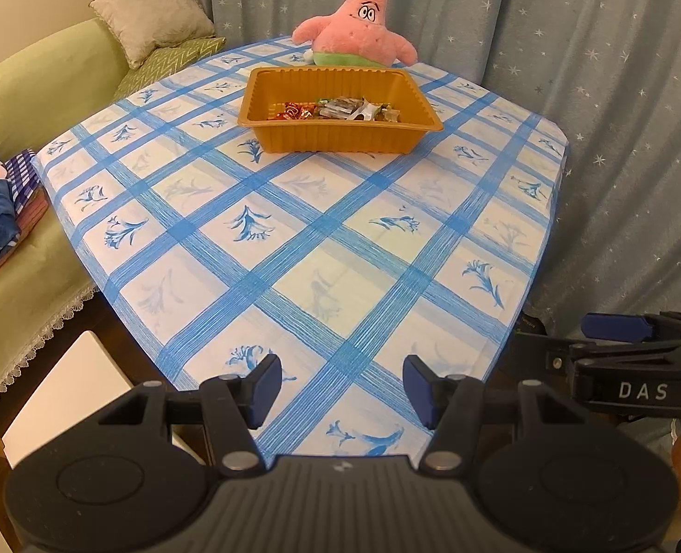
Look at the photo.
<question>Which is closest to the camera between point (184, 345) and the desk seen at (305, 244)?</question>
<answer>point (184, 345)</answer>
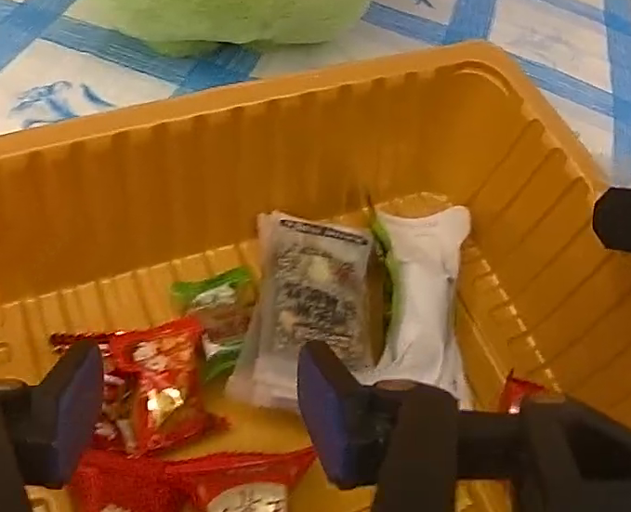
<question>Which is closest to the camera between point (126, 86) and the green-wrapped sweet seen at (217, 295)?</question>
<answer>the green-wrapped sweet seen at (217, 295)</answer>
